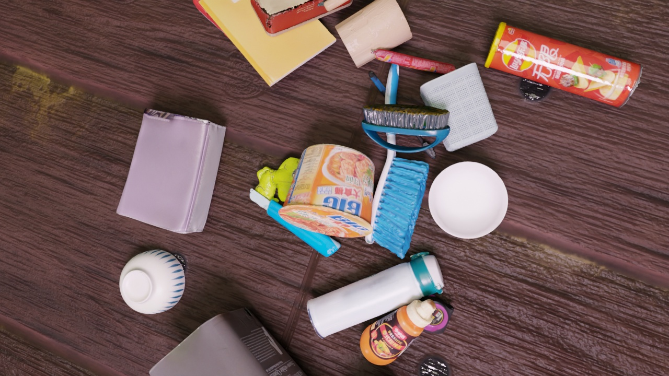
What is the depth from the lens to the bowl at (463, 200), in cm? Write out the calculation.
Edge pixels: (427, 200), (508, 200)
Actual span parallel to the image plane ≈ 12.8 cm
Span in the image = 508 − 427 = 81 px
Focal length ≈ 480 px
Distance = focal length × actual span / span in the image = 480 × 12.8 / 81 = 75.9 cm
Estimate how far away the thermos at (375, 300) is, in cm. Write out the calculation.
Edge pixels: (309, 318), (440, 268)
Actual span parallel to the image plane ≈ 23.1 cm
Span in the image = √((440 − 309)² + (318 − 268)²) = 140 px
Distance = focal length × actual span / span in the image = 480 × 23.1 / 140 = 79.2 cm
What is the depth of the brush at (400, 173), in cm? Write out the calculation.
Edge pixels: (397, 65), (372, 243)
Actual span parallel to the image plane ≈ 29.6 cm
Span in the image = √((397 − 372)² + (243 − 65)²) = 180 px
Distance = focal length × actual span / span in the image = 480 × 29.6 / 180 = 78.9 cm
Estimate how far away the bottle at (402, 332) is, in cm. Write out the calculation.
Edge pixels: (362, 354), (435, 305)
Actual span parallel to the image plane ≈ 13.8 cm
Span in the image = √((435 − 362)² + (354 − 305)²) = 88 px
Distance = focal length × actual span / span in the image = 480 × 13.8 / 88 = 75.3 cm
